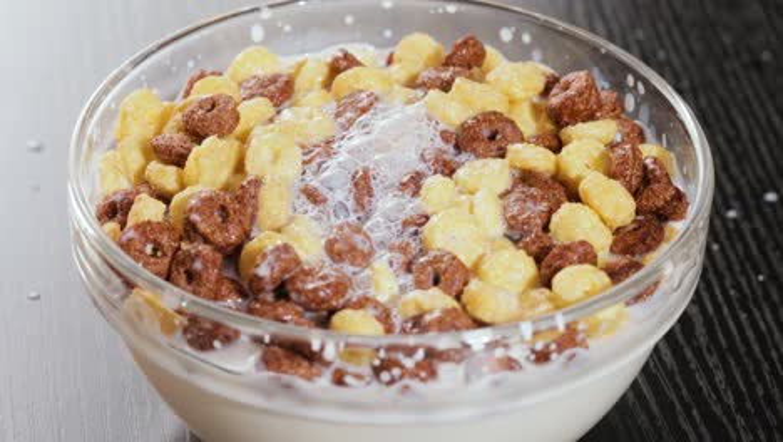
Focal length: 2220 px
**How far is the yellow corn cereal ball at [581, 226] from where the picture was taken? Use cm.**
roughly 49.1 cm

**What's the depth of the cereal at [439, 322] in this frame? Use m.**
roughly 0.462 m

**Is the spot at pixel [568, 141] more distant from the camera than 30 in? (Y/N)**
N

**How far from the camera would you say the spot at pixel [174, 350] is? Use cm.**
roughly 46.8 cm

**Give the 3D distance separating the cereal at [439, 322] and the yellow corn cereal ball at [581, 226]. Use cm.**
roughly 4.7 cm

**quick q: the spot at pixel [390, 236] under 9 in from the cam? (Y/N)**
N

